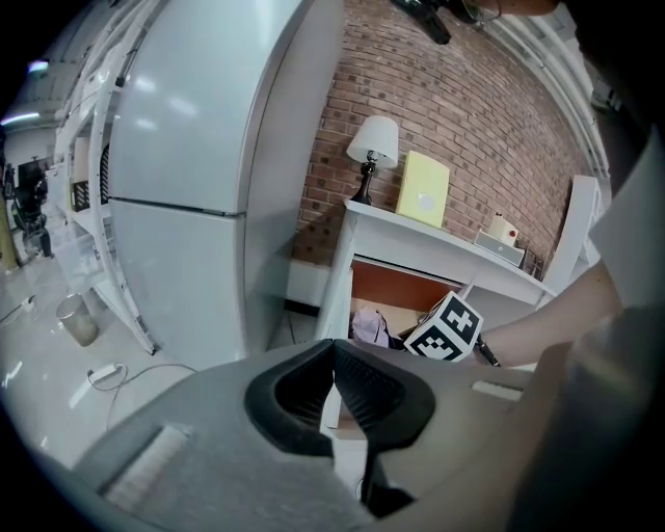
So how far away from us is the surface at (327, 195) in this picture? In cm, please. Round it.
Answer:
74 centimetres
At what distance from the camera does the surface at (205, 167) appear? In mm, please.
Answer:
176 millimetres
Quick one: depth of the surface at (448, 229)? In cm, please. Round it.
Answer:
77 centimetres
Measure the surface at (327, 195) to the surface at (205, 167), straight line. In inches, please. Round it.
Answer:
24 inches
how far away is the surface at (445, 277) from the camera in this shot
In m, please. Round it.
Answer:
0.31 metres
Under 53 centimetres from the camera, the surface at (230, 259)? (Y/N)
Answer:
Y
